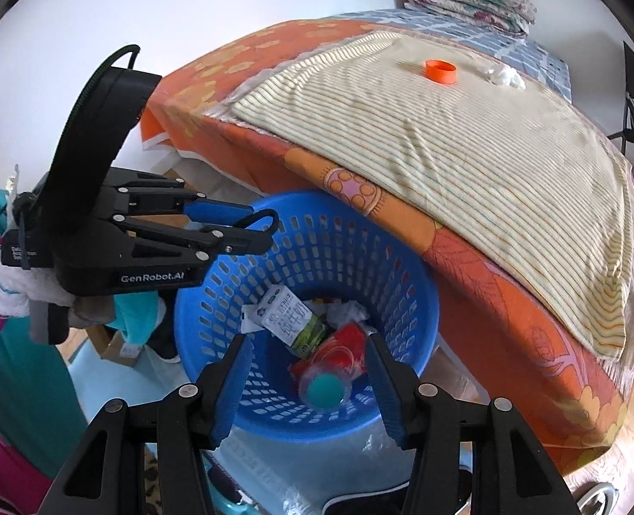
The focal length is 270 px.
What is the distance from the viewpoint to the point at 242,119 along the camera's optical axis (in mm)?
290

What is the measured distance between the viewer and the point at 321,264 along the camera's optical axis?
39.9 cm

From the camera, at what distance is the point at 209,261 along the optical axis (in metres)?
0.131

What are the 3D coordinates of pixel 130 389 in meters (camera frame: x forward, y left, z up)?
(0.444, 0.430, -0.300)

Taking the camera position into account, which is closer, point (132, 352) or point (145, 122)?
point (132, 352)

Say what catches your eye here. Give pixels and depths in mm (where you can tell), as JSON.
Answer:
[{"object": "red wrapper", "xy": [343, 346], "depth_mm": 370}, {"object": "printed carton", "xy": [287, 316], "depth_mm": 356}, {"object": "clear cup", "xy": [326, 390]}]

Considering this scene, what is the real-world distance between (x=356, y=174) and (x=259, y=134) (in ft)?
0.426

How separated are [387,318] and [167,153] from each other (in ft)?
2.872

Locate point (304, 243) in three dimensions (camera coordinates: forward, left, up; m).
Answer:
(0.355, 0.016, 0.019)

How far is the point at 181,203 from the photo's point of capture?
0.176 meters

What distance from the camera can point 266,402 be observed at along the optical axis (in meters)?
0.267

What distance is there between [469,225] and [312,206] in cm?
17.3

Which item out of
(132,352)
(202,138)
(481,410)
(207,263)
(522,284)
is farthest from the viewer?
(132,352)

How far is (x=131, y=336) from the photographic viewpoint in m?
0.332

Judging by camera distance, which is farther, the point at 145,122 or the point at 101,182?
the point at 145,122

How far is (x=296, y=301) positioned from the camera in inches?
14.40

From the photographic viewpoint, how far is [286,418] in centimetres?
21.1

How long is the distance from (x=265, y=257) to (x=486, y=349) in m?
0.289
